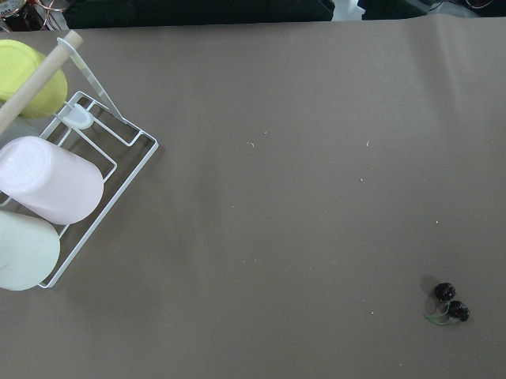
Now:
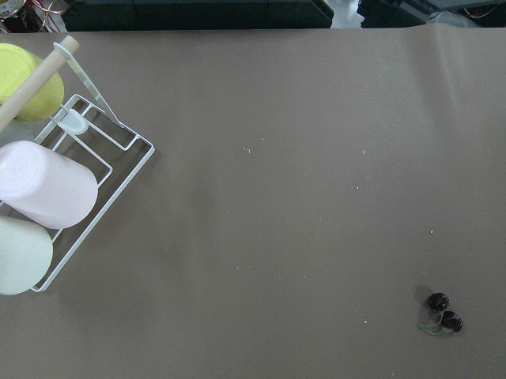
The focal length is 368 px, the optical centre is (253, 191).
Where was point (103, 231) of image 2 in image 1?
[108, 227]
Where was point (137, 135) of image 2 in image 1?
[141, 131]
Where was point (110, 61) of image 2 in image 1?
[112, 58]
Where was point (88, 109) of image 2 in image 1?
[92, 105]
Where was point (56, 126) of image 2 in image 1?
[60, 123]
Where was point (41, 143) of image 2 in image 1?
[47, 139]
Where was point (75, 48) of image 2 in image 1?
[79, 43]
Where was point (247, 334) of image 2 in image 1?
[254, 327]
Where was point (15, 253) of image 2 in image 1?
[23, 248]
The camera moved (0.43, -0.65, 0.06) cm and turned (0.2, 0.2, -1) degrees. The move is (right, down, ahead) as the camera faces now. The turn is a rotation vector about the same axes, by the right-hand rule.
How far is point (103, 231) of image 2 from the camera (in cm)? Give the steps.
Same point in image 1: (108, 227)
Lens distortion: small
With the camera's turn undone = (108, 227) rotated by (-0.2, -0.2, 1) degrees = (106, 226)
Parallax in y = 226 - 231 = -5 px, too small to triangulate
Depth by eye ≈ 46.9 cm
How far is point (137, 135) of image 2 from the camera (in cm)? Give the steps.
Same point in image 1: (141, 131)
Lens distortion: small
With the camera's turn undone = (141, 131) rotated by (-0.2, -0.2, 1) degrees = (141, 130)
Parallax in y = 130 - 135 = -5 px, too small to triangulate
Depth by eye ≈ 49.1 cm
